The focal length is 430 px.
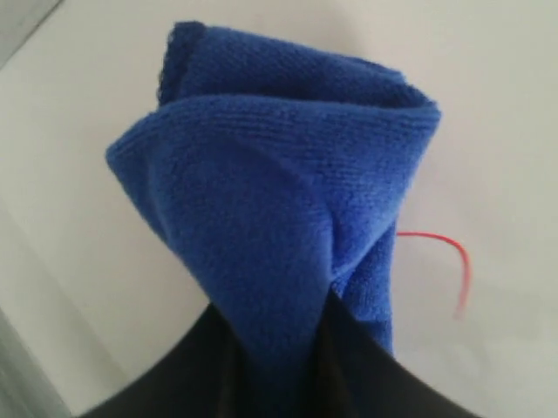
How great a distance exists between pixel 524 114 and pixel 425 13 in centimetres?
4.4

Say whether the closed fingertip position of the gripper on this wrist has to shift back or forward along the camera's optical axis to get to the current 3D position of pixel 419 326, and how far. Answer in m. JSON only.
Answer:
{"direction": "forward", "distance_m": 0.024}

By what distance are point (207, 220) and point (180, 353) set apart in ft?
0.081

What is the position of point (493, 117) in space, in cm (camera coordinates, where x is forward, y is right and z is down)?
(13.5, 6.7, -2.3)

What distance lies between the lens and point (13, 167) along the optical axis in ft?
0.643

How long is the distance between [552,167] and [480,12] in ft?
0.172

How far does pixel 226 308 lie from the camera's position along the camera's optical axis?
0.271 feet

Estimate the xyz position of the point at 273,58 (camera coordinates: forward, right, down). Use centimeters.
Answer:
(10.0, -0.1, -3.1)

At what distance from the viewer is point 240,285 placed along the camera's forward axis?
0.081m

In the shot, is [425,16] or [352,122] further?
[425,16]

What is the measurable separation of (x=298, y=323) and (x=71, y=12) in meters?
0.165

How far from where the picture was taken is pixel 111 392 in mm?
188

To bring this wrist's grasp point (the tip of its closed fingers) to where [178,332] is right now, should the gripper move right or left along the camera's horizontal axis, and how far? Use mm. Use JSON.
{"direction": "left", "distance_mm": 40}

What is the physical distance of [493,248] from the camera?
13.7 centimetres

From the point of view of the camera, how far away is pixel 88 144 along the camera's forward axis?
18.4cm

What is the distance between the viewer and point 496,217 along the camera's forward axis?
137 millimetres

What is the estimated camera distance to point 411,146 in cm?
9.9

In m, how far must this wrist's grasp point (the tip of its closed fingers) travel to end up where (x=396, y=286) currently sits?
0.048

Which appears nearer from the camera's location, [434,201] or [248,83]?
[248,83]

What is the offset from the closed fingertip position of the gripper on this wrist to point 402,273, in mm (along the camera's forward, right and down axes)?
(25, 42, -4)

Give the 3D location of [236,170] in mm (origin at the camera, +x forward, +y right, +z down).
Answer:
(87, -8, -4)

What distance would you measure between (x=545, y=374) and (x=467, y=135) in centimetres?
7.9

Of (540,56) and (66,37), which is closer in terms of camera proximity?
(540,56)

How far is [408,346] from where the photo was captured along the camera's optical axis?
146 millimetres

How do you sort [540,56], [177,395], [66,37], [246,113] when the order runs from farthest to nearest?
[66,37] > [540,56] > [246,113] > [177,395]

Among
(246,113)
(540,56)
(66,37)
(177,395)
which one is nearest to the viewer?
(177,395)
